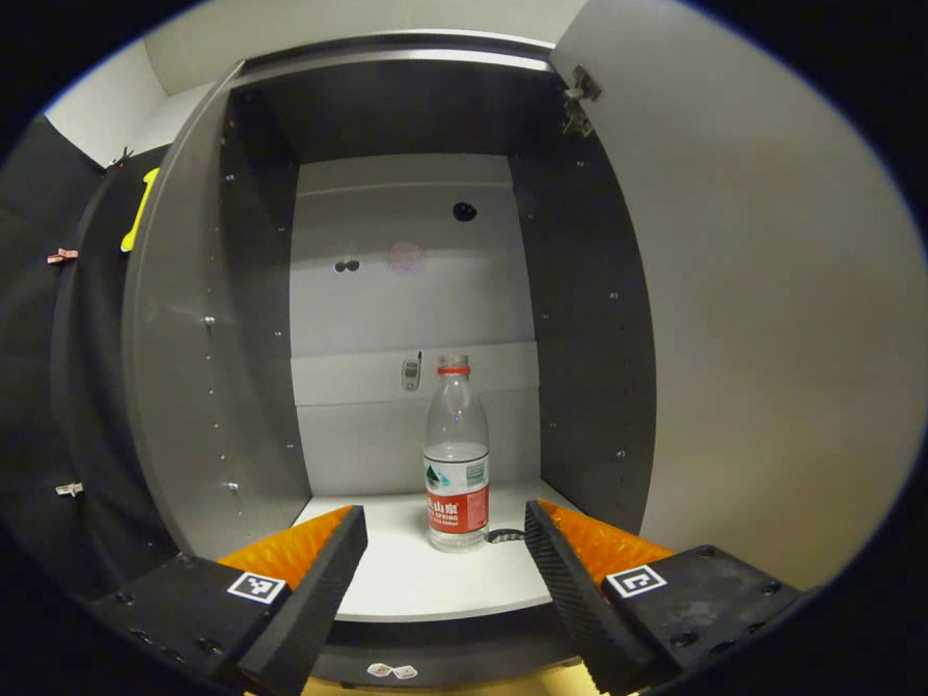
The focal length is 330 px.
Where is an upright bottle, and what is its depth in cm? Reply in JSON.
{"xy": [457, 453], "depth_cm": 28.4}
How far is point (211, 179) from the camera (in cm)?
21.2
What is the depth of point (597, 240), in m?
0.278
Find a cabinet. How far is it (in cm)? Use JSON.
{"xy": [213, 315], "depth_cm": 24.4}
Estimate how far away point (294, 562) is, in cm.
8.5
